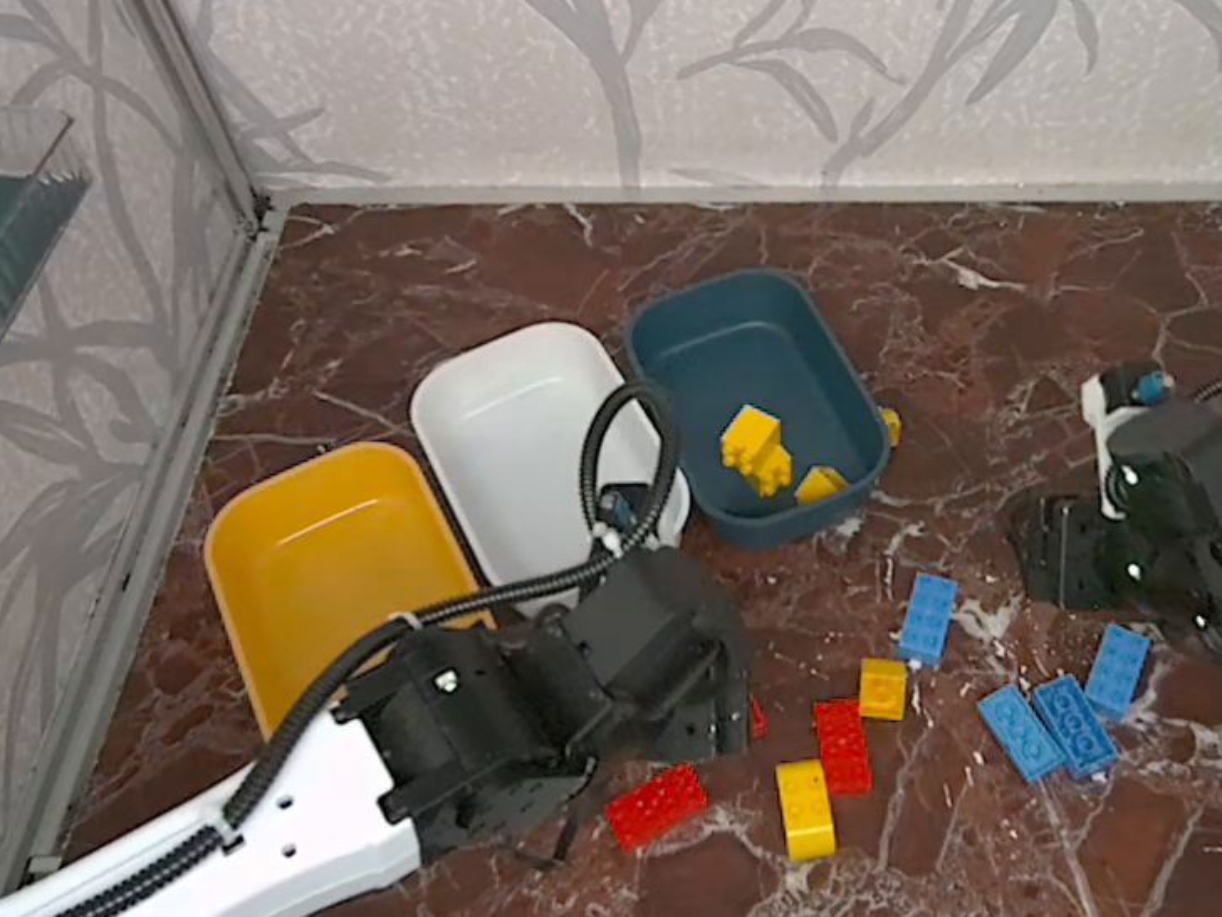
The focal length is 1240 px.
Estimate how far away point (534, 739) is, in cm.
50.9
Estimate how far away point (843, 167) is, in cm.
124.9
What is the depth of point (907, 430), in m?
1.043
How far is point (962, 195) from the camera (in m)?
1.263
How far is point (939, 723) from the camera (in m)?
0.895
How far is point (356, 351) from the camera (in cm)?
111.3
